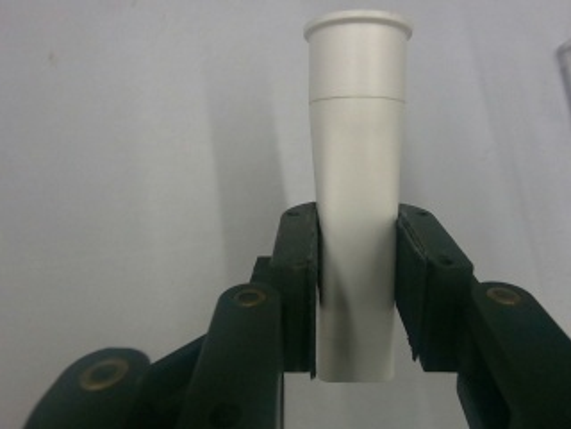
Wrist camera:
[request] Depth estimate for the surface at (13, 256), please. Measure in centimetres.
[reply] 15.9
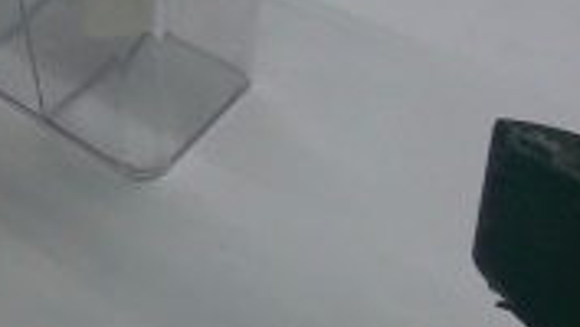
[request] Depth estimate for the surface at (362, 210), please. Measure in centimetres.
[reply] 21.3
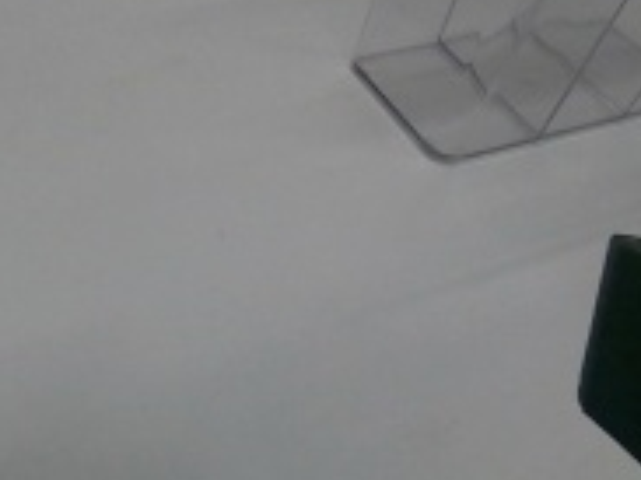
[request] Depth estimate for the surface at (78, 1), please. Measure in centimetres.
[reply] 28.4
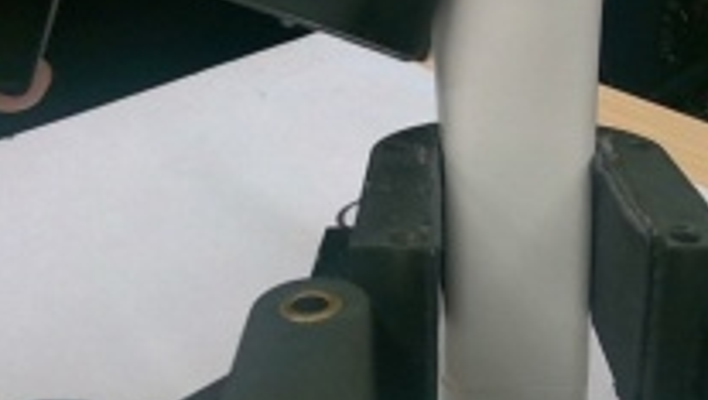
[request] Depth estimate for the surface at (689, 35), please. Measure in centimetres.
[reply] 172.3
